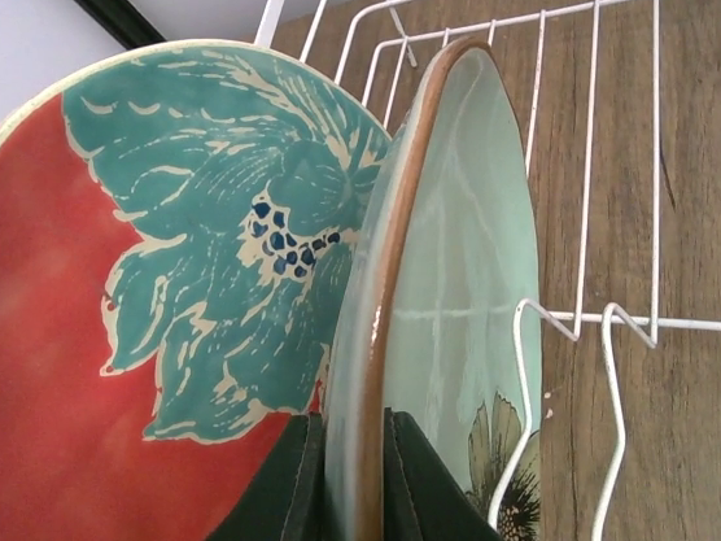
* **the point at <681, 219> depth value:** 24.9 cm.
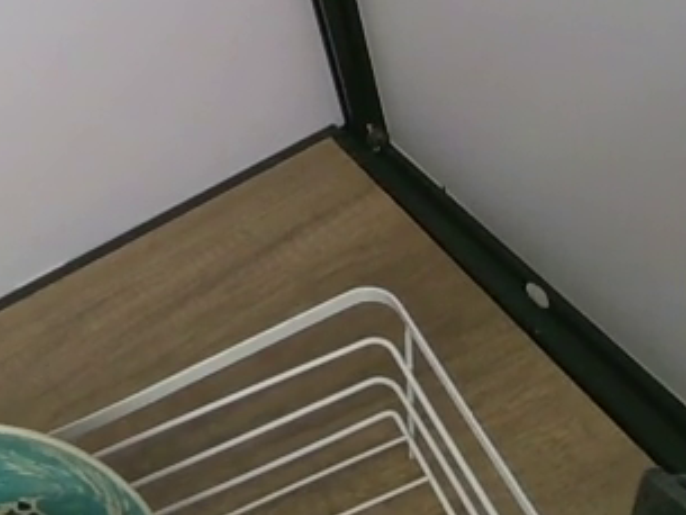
* **the point at <446, 331> depth value:** 61.1 cm.
